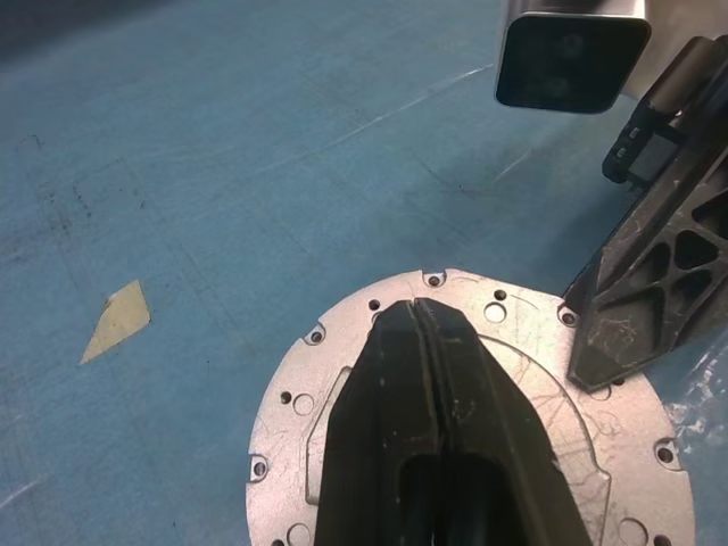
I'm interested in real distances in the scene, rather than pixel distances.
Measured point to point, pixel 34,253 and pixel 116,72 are 15.0 centimetres apart.
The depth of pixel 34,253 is 20.1 centimetres.
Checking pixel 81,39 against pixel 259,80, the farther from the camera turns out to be pixel 81,39.
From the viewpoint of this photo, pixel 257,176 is 21.5 centimetres away.
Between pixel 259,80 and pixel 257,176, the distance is 8.7 centimetres.
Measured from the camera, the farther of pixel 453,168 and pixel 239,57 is pixel 239,57.
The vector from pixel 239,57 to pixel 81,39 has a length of 13.1 centimetres.
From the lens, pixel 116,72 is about 28.6 centimetres away.
